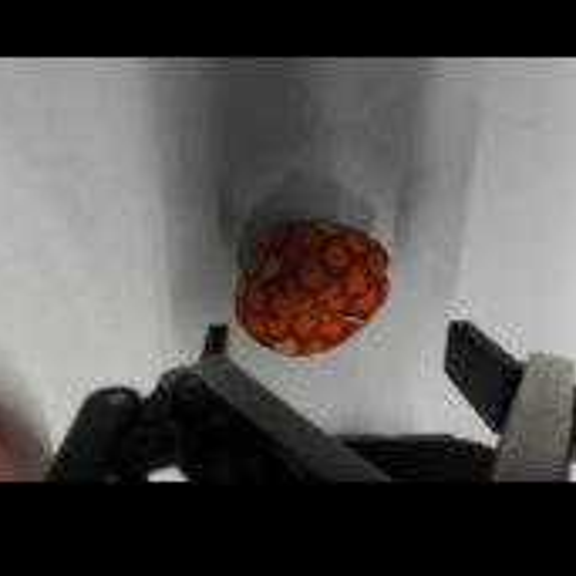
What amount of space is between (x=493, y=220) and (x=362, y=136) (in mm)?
84

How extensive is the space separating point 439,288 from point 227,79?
0.15 m

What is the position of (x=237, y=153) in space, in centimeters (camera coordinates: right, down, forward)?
(-2.4, -6.5, 19.3)

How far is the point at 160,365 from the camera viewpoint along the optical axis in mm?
224

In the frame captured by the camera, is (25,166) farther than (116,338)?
No

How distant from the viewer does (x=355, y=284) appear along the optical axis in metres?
0.18

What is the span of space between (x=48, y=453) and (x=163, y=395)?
0.18 metres

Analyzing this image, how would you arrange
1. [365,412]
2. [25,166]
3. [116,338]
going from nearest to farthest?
[25,166], [116,338], [365,412]

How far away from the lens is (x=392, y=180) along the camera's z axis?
20.7 centimetres

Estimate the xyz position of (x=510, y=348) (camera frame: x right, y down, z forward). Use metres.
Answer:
(0.128, 0.035, 0.247)

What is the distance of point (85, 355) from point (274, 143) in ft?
0.49

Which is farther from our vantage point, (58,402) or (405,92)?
(58,402)

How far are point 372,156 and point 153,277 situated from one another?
126mm

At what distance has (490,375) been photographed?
127 mm

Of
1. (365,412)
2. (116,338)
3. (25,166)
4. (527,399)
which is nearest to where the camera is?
(527,399)

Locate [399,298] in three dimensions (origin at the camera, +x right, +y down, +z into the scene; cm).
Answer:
(6.0, 0.5, 22.8)

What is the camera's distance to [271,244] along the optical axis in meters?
0.18

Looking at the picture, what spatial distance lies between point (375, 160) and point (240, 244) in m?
0.08

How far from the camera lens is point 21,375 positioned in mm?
216

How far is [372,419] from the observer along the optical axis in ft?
0.83

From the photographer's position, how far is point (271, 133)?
192mm

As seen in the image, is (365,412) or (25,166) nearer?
(25,166)

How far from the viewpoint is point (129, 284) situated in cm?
20.7
